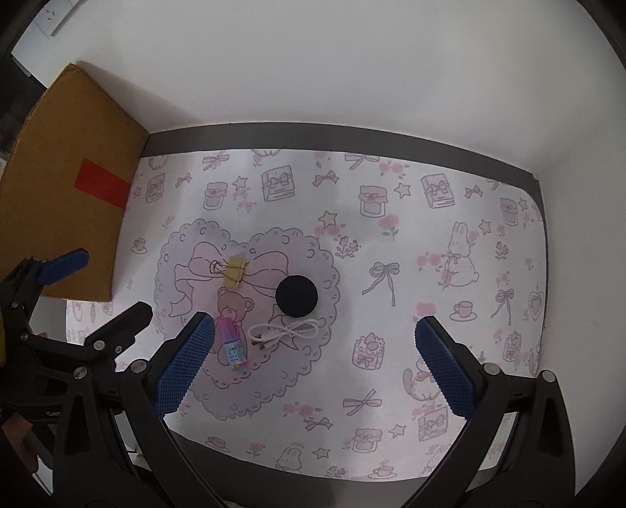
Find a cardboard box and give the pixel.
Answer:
(70, 187)

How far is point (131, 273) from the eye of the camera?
252 mm

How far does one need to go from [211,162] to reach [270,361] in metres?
0.241

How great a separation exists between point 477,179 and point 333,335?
0.242 meters

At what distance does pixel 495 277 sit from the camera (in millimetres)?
209

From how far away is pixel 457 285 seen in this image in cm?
21.3

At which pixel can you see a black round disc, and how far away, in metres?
[295,295], 0.221 metres

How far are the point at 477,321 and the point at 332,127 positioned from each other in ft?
0.896

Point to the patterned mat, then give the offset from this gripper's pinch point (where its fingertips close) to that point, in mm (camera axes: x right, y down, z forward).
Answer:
(430,242), offset (116, -40, 96)

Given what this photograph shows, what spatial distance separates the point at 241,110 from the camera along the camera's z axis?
25.6 cm

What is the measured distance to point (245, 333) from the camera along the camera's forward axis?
0.735ft

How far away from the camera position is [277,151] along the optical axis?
263 millimetres

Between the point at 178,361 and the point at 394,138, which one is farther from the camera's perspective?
the point at 394,138

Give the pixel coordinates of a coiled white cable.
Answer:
(287, 332)

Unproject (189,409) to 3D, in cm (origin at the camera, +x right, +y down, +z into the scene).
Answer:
(-15.0, 19.5, 21.0)

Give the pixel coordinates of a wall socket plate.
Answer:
(51, 17)

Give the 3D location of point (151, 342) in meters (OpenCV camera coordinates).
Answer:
(-0.203, 0.119, 0.231)

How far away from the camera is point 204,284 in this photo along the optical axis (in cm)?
23.9

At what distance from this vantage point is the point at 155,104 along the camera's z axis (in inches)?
9.11

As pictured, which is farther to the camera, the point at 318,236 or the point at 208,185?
the point at 208,185

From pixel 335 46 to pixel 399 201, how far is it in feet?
0.541

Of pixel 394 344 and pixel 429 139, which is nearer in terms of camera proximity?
pixel 394 344

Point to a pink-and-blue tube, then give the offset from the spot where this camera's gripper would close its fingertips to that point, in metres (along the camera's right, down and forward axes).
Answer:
(232, 344), offset (-0.080, 0.057, 0.078)
